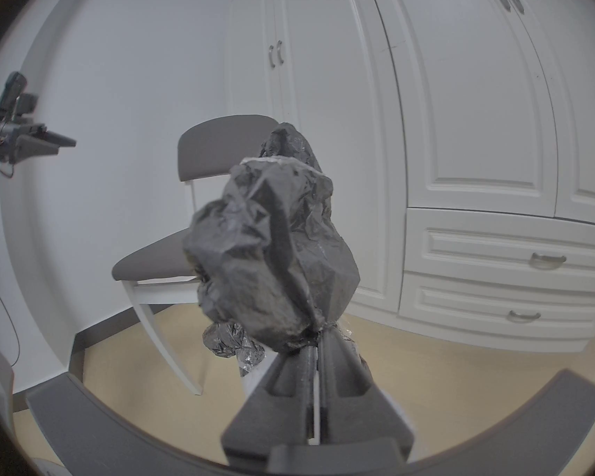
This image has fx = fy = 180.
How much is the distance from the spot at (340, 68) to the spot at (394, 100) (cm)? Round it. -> 20 centimetres
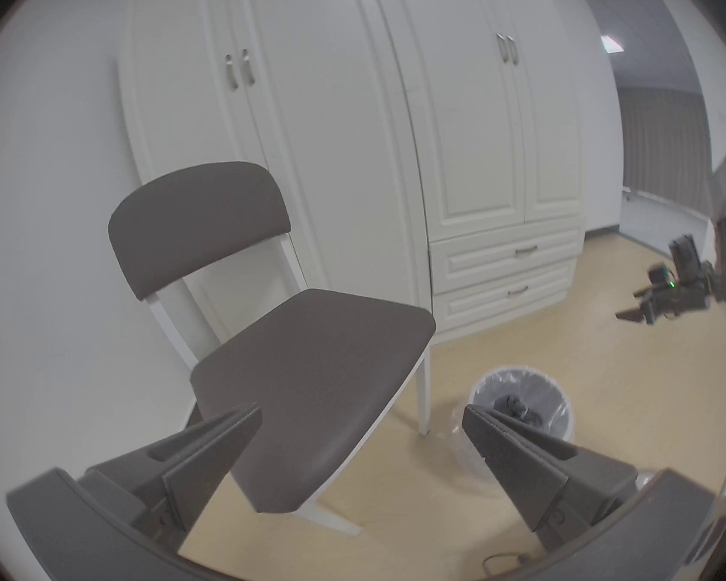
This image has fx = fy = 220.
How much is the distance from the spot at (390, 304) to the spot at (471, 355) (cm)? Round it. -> 58 centimetres
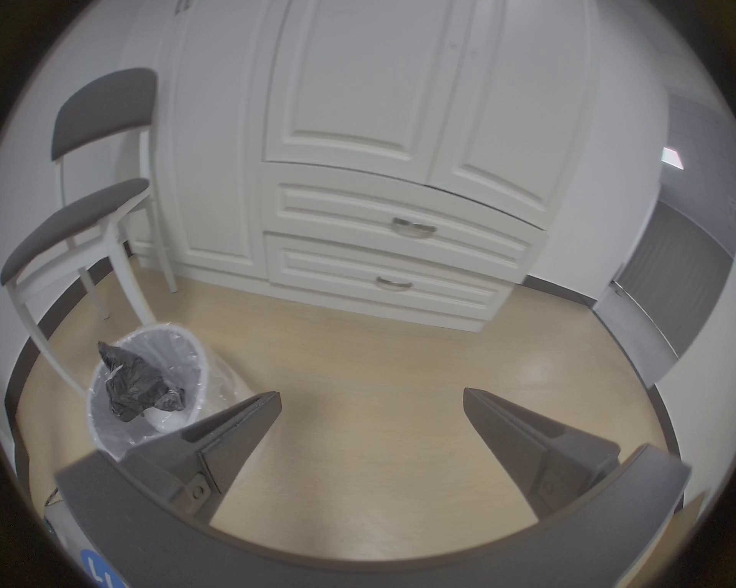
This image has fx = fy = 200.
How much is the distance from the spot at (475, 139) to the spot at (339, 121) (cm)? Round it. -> 30 centimetres
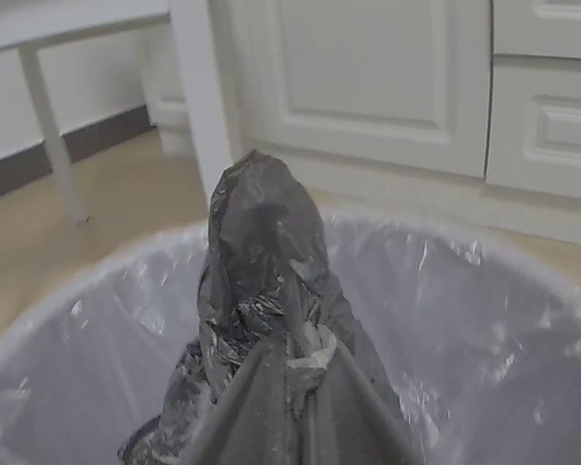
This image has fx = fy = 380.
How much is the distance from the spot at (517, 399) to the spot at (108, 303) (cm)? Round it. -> 17 centimetres
